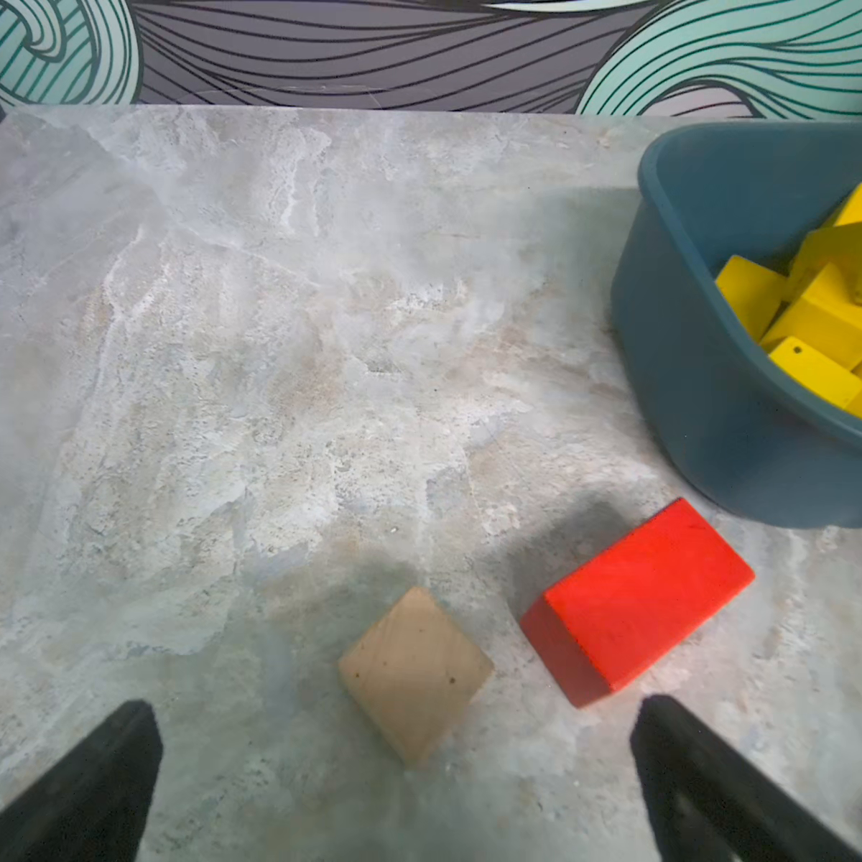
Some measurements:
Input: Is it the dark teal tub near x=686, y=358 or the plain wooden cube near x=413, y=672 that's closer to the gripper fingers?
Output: plain wooden cube
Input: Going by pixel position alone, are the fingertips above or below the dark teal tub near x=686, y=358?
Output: below
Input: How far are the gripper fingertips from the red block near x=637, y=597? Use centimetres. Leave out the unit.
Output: 7.3
